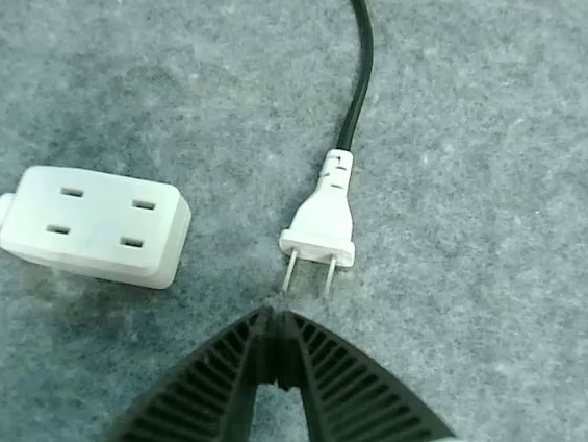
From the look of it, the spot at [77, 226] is 14.0 centimetres from the camera.
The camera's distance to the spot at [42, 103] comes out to 17.6 centimetres.
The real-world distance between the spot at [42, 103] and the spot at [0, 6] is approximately 5.1 centimetres.
